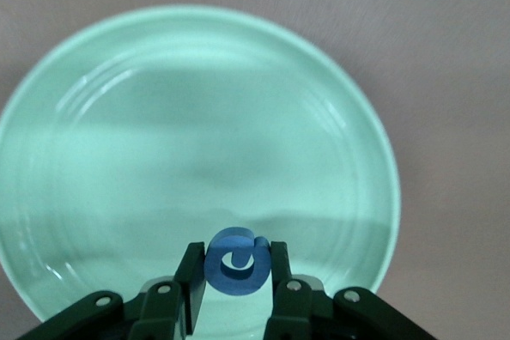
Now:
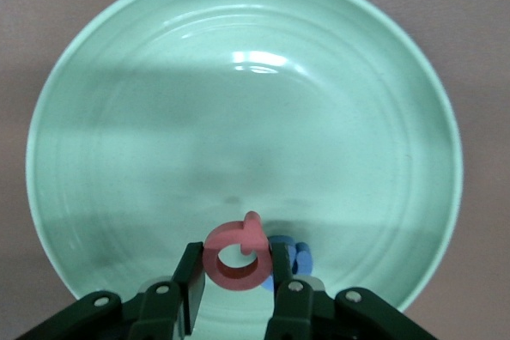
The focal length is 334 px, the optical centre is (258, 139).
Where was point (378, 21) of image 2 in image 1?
[308, 56]
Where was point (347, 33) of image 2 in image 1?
[284, 65]
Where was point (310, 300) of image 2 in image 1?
on the gripper
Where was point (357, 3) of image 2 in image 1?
[287, 39]
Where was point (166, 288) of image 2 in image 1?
on the gripper
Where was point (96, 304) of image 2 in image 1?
on the gripper
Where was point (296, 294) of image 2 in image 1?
on the gripper
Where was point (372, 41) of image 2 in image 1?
[307, 72]
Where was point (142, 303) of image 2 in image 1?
on the gripper
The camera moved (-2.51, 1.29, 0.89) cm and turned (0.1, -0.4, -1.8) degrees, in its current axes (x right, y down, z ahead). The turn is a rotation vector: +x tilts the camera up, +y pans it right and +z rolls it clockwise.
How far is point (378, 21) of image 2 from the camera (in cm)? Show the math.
Same point in image 1: (308, 56)
Lens distortion: small
With the camera's turn undone = (308, 56) rotated by (-0.1, 0.4, 1.8) degrees = (313, 58)
Parallax in x = 313 − 378 = -65 px
Pixels from centre = 313 − 258 = 55 px
Depth = (focal length × move right − pixels from centre × move ahead) ÷ parallax = (334 × (-2.51) − 55 × 0.89) ÷ (-65) = (-838.34 − 48.95) ÷ (-65) = -887.29 ÷ (-65) = 13.7 cm
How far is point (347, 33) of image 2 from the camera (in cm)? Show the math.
Same point in image 1: (284, 65)
Lens distortion: small
With the camera's turn undone = (284, 65) rotated by (-0.1, 0.4, 1.8) degrees = (289, 66)
Parallax in x = 289 − 347 = -58 px
Pixels from centre = 289 − 258 = 31 px
Depth = (focal length × move right − pixels from centre × move ahead) ÷ parallax = (334 × (-2.51) − 31 × 0.89) ÷ (-58) = (-838.34 − 27.59) ÷ (-58) = -865.93 ÷ (-58) = 14.9 cm
